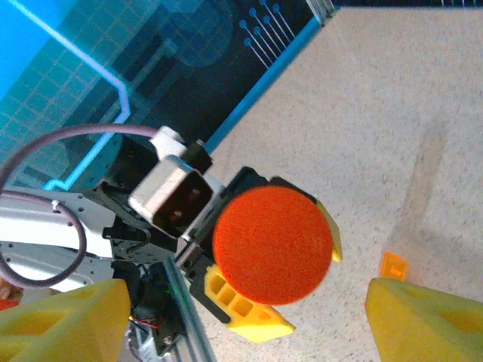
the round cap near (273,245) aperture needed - 0.048 m
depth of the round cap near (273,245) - 0.121 m
